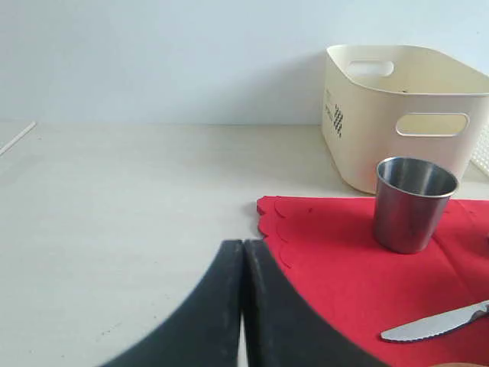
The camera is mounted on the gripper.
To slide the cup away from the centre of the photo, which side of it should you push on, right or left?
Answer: Left
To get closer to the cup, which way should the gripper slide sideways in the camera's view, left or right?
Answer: Right
